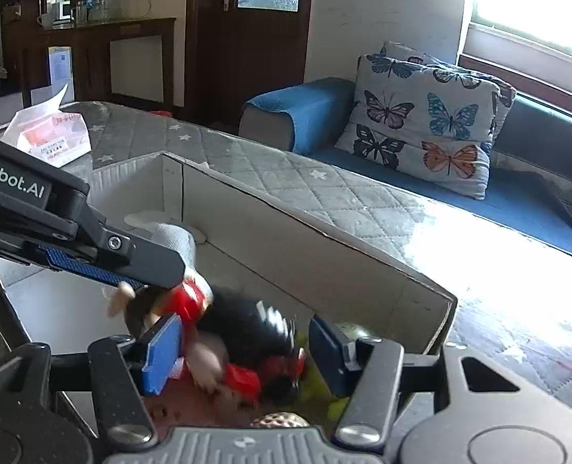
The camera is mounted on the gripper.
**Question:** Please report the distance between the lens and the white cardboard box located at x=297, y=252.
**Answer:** Approximately 27.5 centimeters.

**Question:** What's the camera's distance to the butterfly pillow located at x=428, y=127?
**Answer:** Approximately 137.2 centimeters.

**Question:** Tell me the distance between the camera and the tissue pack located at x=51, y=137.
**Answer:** Approximately 41.9 centimeters.

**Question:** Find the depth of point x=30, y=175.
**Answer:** Approximately 9.7 centimeters.

